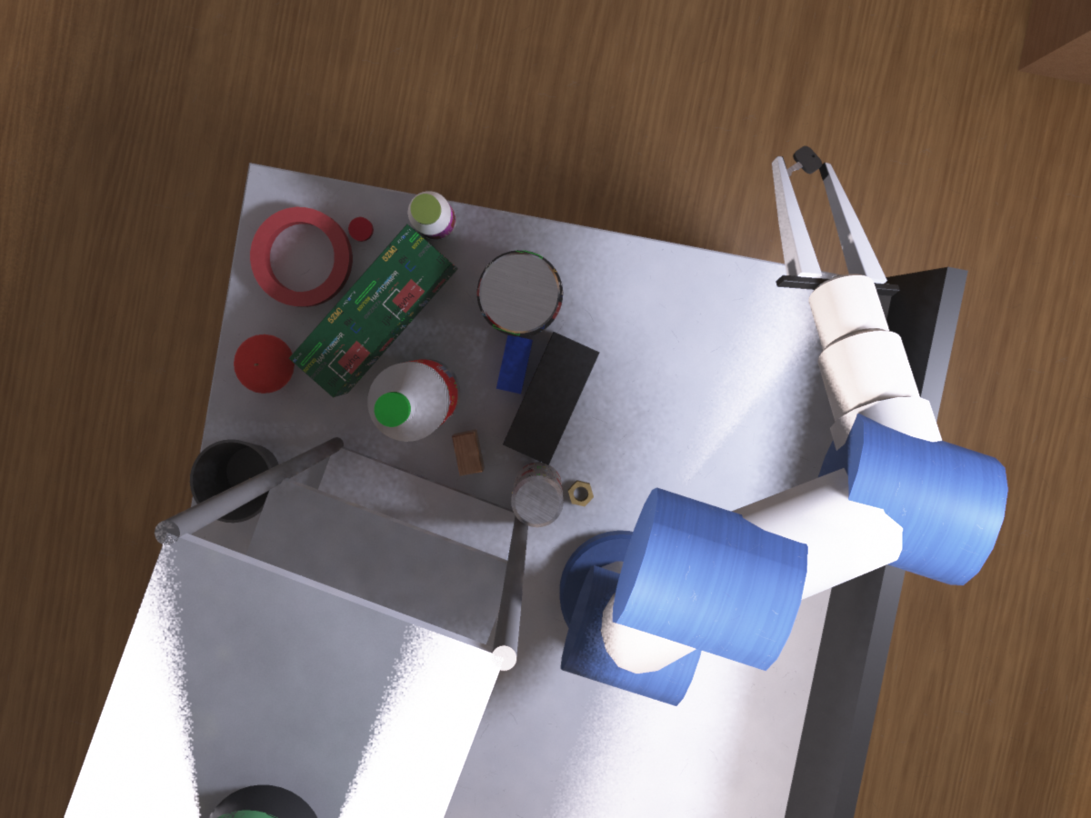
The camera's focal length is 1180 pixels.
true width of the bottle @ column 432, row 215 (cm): 4.2
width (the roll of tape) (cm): 11.1
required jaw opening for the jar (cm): 8.4
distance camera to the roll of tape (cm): 128.0
